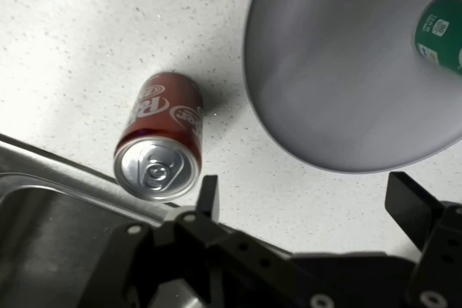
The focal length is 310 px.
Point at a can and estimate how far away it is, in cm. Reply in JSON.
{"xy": [158, 149], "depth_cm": 19.2}
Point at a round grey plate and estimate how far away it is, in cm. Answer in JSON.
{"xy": [362, 109], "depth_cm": 30.7}
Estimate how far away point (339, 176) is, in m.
0.359
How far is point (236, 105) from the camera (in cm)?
29.5
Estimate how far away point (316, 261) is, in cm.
9.2
